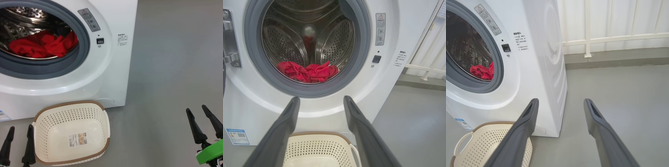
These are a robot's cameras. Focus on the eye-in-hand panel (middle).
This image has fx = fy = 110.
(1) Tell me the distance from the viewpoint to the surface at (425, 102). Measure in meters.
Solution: 1.330 meters or so.
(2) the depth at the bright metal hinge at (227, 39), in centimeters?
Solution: That's 23.5 centimeters.
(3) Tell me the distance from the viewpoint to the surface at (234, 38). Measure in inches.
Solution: It's about 9.5 inches away.
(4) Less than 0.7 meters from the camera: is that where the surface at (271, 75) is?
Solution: Yes
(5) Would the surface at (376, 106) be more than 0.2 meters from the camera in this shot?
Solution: Yes
